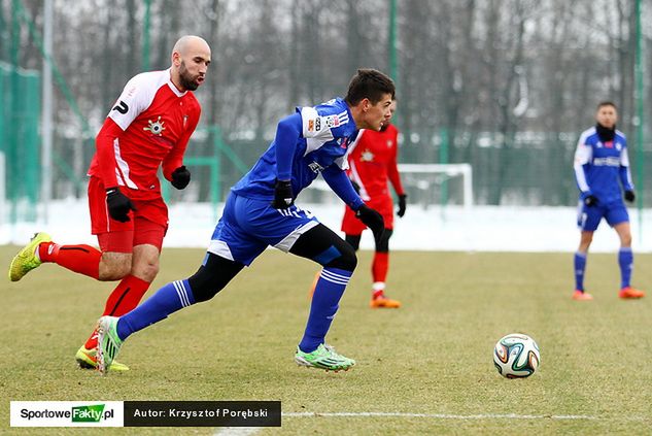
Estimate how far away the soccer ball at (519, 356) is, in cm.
1268.0
